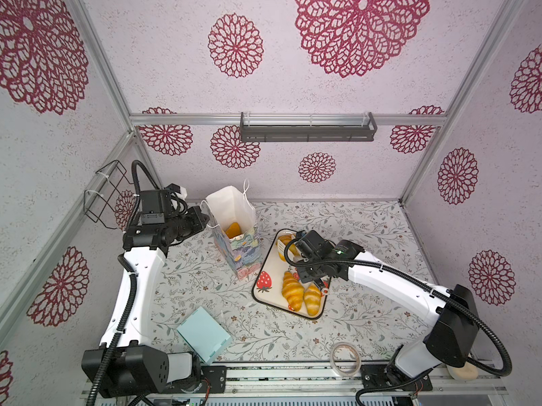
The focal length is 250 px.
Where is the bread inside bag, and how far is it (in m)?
(234, 229), 1.042 m
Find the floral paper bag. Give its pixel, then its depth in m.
(230, 211), 1.017 m
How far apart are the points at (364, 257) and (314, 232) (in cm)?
13.6
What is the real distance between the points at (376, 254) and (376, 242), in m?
0.060
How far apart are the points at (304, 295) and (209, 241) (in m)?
0.469
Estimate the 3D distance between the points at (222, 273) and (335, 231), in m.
0.521
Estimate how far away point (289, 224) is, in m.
1.155
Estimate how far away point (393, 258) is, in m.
1.034
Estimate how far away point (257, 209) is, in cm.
120.9
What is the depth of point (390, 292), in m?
0.499
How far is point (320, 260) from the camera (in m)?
0.609
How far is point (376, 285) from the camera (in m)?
0.518
